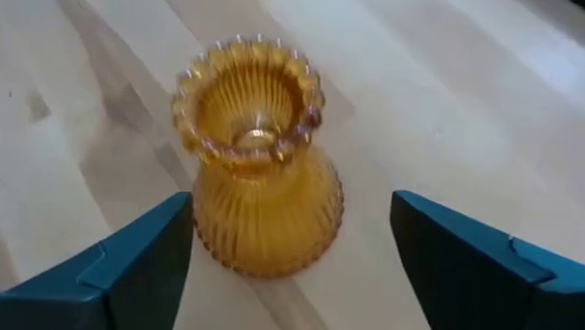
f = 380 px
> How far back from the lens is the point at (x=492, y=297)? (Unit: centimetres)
7.3
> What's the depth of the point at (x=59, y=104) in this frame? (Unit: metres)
0.199
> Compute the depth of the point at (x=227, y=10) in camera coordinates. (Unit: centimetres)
22.5
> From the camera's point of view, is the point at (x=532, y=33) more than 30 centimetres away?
No.
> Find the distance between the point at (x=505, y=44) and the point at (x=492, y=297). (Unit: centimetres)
18.5
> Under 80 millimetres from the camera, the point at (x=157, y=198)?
No.
